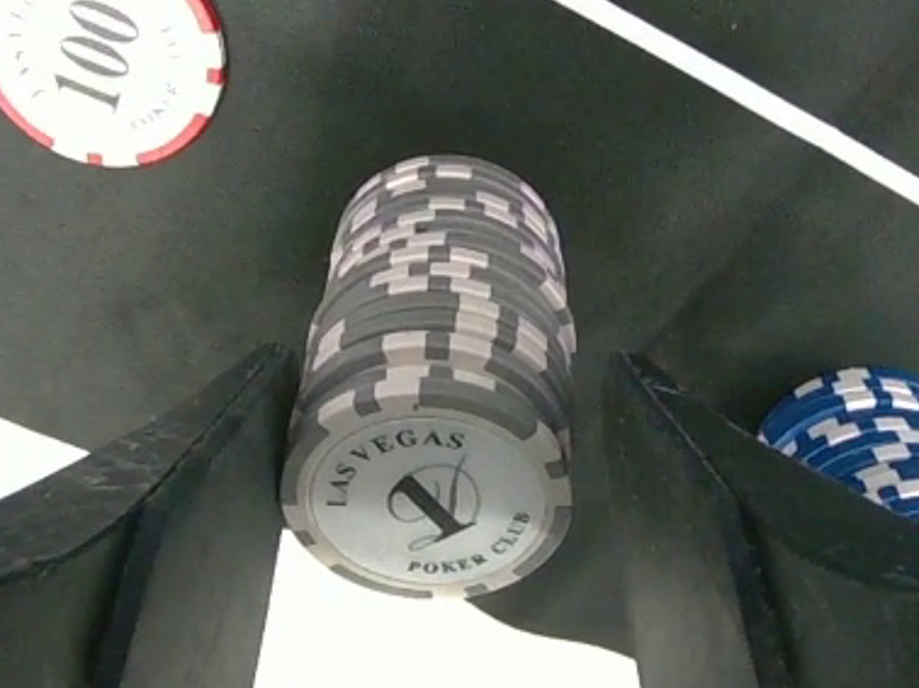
(1) What is the Euclidean distance from the gripper fingertips to the red-and-white chip? (in centimeters) Roughly is fine. Tell me briefly.
Solution: From the end effector fingertips to the red-and-white chip it is 7 cm.
